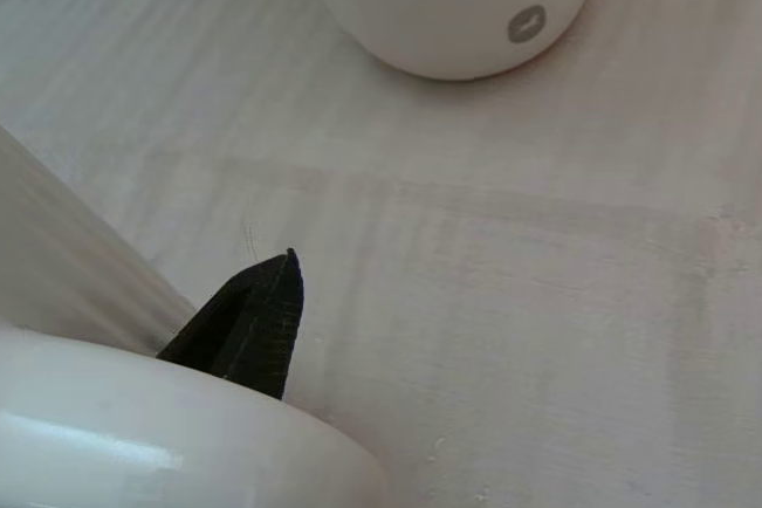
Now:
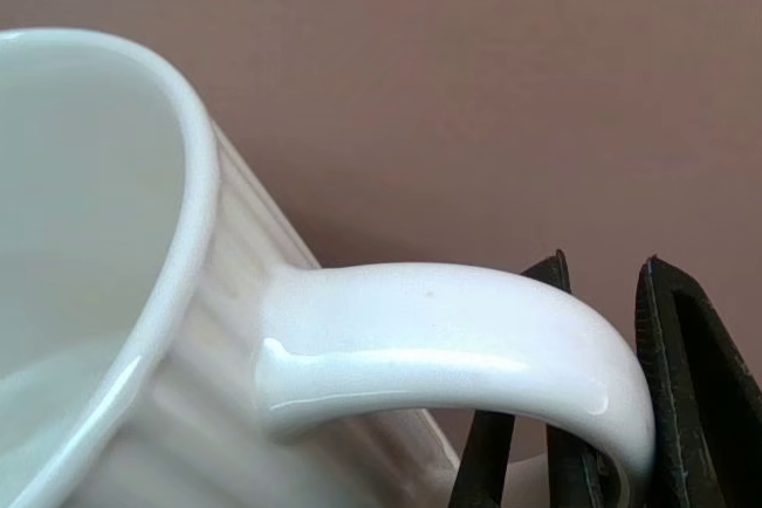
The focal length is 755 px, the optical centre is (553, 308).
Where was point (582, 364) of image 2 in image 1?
moved
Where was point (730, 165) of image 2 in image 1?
out of view
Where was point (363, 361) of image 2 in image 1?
moved
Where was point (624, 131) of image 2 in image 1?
out of view
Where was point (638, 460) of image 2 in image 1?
on the gripper
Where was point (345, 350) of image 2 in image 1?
moved
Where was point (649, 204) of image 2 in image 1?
out of view
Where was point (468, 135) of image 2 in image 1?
out of view
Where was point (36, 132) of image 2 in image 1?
out of view
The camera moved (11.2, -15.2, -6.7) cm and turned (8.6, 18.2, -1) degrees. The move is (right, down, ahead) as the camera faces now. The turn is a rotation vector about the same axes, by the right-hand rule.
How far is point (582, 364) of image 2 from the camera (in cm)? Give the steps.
In image 1: it moved, so can't triangulate
Estimated depth ≈ 8.1 cm
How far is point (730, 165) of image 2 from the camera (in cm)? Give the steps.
In image 1: out of view, so can't triangulate
Estimated depth ≈ 35.0 cm
